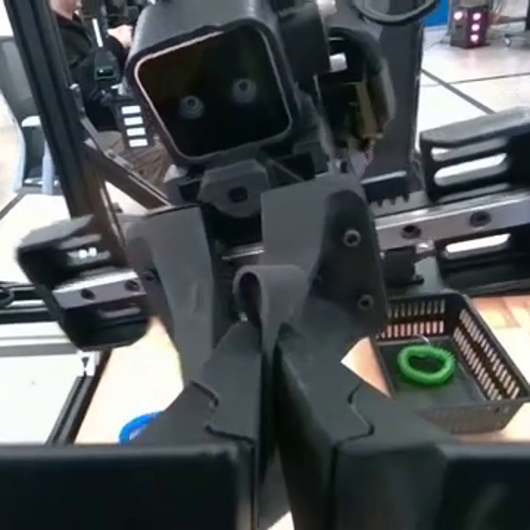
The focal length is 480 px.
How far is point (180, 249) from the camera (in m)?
0.150
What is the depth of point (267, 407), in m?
0.091
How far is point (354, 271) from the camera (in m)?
0.147
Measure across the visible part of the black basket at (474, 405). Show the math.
Physical size ≈ 16.3 cm
Edges: (395, 298), (490, 432)
Size in the image = √((490 − 395)² + (432 − 298)²) = 164 px
